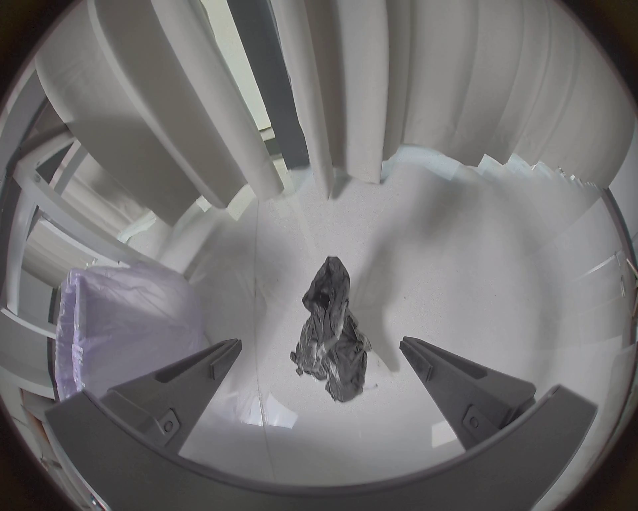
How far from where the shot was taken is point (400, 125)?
31.2 cm

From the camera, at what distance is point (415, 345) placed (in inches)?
3.10

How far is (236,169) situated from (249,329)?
353 millimetres

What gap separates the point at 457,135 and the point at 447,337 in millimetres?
455

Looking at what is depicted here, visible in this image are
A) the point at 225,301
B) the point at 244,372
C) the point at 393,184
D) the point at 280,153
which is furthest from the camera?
the point at 280,153

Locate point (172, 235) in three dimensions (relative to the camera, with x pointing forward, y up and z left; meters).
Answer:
(0.427, 0.066, 0.449)

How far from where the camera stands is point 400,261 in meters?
0.30

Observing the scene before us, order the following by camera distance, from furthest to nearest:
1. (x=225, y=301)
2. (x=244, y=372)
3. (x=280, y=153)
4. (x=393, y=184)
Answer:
(x=280, y=153), (x=393, y=184), (x=225, y=301), (x=244, y=372)

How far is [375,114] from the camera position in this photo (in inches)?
8.36

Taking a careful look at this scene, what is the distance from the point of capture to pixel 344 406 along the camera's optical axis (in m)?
0.22

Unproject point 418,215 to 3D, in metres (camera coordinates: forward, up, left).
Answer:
(0.340, 0.091, -0.219)

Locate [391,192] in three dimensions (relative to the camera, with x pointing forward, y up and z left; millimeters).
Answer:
(376, 152, -172)

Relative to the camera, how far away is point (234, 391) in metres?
0.24

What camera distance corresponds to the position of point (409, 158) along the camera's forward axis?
0.42 m

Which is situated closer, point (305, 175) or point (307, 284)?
point (307, 284)

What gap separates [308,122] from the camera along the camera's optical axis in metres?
0.21

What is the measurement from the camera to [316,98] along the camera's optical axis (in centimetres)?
17.5

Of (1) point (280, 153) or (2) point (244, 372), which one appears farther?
(1) point (280, 153)

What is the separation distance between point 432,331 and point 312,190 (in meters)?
0.40

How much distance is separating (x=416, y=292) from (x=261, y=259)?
1.003 feet

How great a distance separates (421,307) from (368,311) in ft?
0.31

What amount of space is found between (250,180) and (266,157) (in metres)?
0.06

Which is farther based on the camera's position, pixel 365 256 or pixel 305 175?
pixel 305 175
